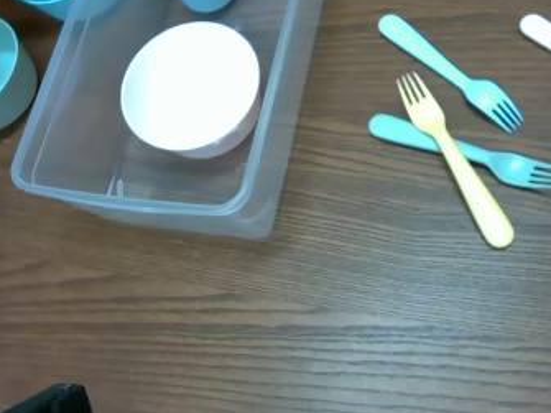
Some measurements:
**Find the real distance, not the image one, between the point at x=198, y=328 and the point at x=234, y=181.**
12.7 cm.

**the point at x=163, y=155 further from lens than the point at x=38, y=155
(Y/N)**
Y.

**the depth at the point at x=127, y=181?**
50.0 cm.

